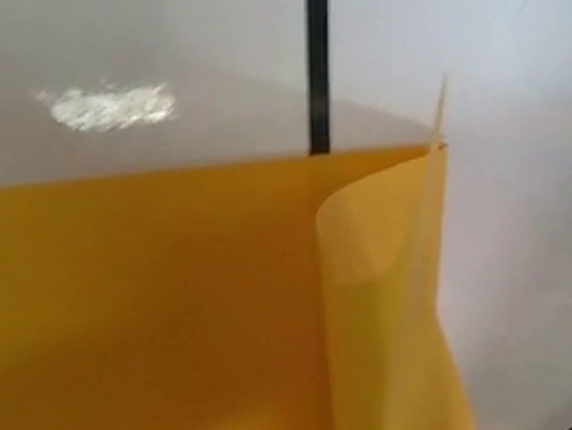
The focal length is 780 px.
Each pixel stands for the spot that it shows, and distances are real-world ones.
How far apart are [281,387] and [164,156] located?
35mm

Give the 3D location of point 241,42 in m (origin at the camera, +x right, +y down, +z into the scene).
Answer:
(-0.005, -0.019, 0.091)

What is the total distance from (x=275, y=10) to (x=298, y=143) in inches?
0.63

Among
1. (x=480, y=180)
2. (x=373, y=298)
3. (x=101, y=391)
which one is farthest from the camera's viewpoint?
(x=480, y=180)

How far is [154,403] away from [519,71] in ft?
0.265

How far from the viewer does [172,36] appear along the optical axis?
8.5cm

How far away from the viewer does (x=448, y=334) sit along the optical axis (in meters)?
0.129

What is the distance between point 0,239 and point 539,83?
9.5cm

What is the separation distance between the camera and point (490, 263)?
0.133 metres

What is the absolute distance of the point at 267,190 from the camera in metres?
0.096

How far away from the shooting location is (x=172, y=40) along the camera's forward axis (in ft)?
0.278

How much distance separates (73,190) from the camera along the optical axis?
0.262ft

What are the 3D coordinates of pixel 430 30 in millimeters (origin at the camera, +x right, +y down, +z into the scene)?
(21, -26, 112)

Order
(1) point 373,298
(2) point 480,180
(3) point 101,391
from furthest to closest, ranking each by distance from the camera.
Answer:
1. (2) point 480,180
2. (1) point 373,298
3. (3) point 101,391

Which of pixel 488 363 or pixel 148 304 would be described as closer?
pixel 148 304

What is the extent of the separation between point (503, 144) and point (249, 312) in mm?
58

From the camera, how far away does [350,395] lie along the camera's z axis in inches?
4.12

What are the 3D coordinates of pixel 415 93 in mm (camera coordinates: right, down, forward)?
(19, -17, 112)

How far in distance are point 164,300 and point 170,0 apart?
0.032 meters

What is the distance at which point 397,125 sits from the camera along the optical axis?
0.111m

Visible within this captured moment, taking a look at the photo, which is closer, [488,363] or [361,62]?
[361,62]

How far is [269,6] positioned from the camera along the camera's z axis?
3.64 inches
